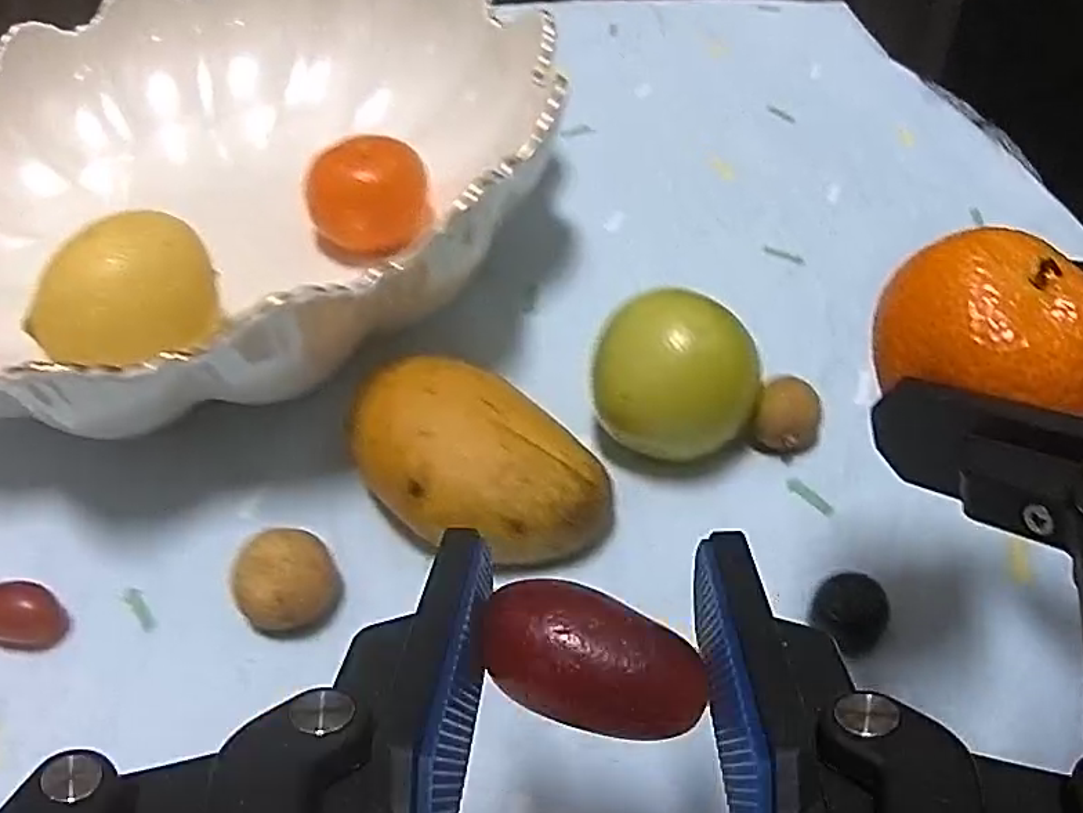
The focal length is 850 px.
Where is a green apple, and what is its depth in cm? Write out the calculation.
Pixel: (676, 372)
Endpoints: (676, 286), (676, 463)
Span in pixels = 463 − 286 = 177 px
True span ≈ 4.9 cm
Distance from the camera = focal length × true span / span in pixels = 850 × 4.9 / 177 = 23.5 cm
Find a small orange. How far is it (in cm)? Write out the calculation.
Pixel: (365, 192)
Endpoints: (310, 218), (429, 177)
Span in pixels = √((429 − 310)² + (218 − 177)²) = 126 px
True span ≈ 4.5 cm
Distance from the camera = focal length × true span / span in pixels = 850 × 4.5 / 126 = 30.4 cm
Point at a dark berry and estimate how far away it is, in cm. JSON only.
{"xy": [848, 611], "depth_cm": 20.0}
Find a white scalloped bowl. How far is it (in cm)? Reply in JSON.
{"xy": [120, 93], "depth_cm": 35.0}
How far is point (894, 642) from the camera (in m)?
0.202
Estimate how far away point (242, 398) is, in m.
0.219
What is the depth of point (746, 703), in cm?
8.0
